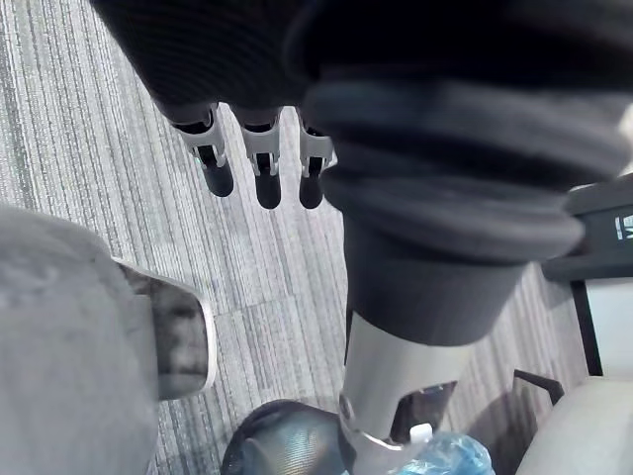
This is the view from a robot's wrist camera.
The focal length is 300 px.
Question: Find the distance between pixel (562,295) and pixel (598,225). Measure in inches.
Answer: 11.0

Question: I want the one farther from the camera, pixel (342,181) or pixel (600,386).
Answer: pixel (600,386)

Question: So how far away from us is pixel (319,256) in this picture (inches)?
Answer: 19.4

